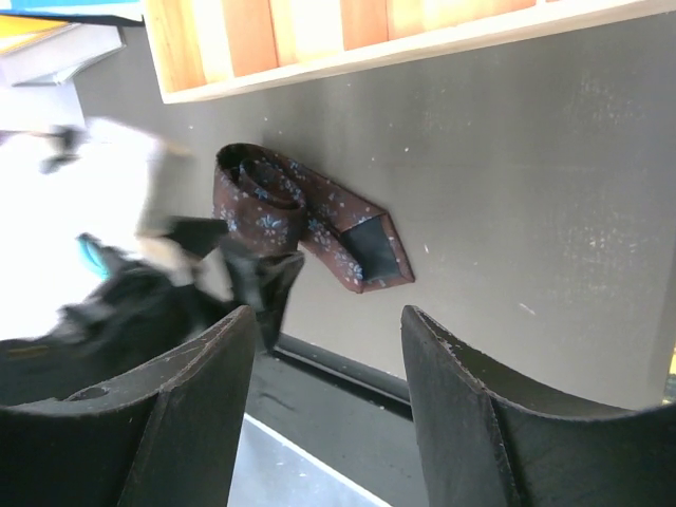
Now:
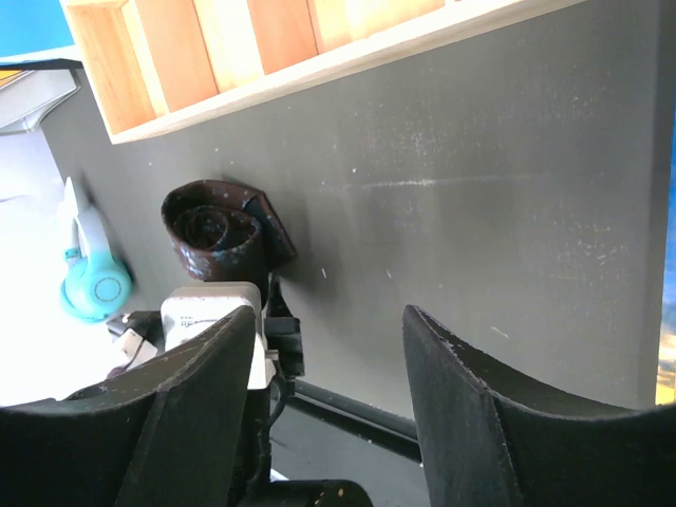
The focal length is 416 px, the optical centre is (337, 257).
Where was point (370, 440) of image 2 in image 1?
[381, 407]
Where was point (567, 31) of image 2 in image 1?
[632, 40]
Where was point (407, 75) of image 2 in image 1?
[473, 66]
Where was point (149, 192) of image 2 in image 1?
[185, 154]
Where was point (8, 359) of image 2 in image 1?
[19, 307]
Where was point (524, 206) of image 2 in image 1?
[567, 194]
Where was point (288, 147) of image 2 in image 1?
[342, 122]
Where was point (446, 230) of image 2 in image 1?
[489, 212]
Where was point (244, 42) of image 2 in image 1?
[313, 19]
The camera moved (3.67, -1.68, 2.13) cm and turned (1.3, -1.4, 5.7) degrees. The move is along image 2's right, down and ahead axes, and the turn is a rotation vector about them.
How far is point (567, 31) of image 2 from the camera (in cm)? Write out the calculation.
Match in image 1: (632, 40)
Lens distortion: small
With the camera's turn undone = (632, 40) rotated by (-1.3, 1.4, -5.7) degrees = (621, 20)
Disparity in x = 621 - 567 = 54 px
Pixels from centre = 621 - 337 = 284 px
Depth = (focal length · move right - pixels from centre · move ahead) / disparity = (416 · 3.67 - 284 · 2.13) / 54 = (1526.72 - 604.92) / 54 = 921.8 / 54 = 17.1 cm
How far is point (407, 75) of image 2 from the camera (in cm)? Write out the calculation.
Match in image 1: (473, 66)
Lens distortion: small
With the camera's turn undone = (473, 66) rotated by (-1.3, 1.4, -5.7) degrees = (464, 63)
Disparity in x = 464 - 407 = 57 px
Pixels from centre = 464 - 337 = 127 px
Depth = (focal length · move right - pixels from centre · move ahead) / disparity = (416 · 3.67 - 127 · 2.13) / 57 = (1526.72 - 270.51) / 57 = 1256.21 / 57 = 22.0 cm
